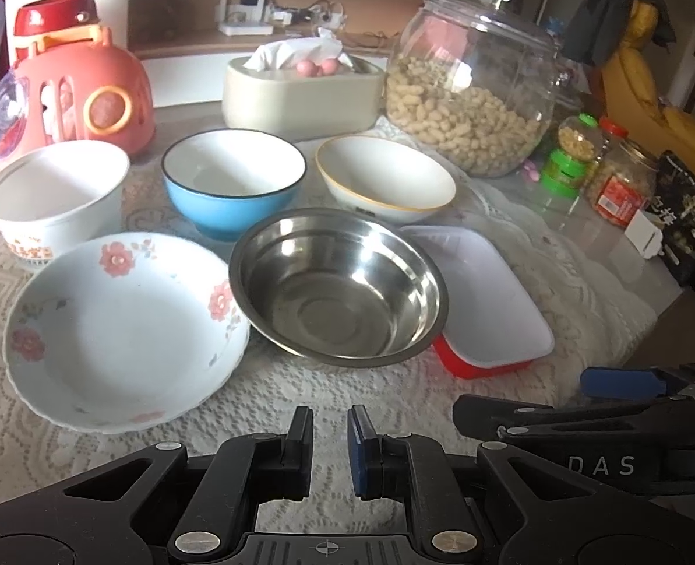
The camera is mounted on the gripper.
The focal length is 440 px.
Please report the distance between the lens and point (532, 289). Answer in millimetres. Just the number.
460
quick q: point (343, 460) farther from cam than the yellow-rimmed white bowl?
No
What's the camera depth reading for the pink toy container in millimetres? Just the number.
380
Find a red-and-white tray. Give the pixel, then the depth in millimetres.
(484, 298), 434 millimeters
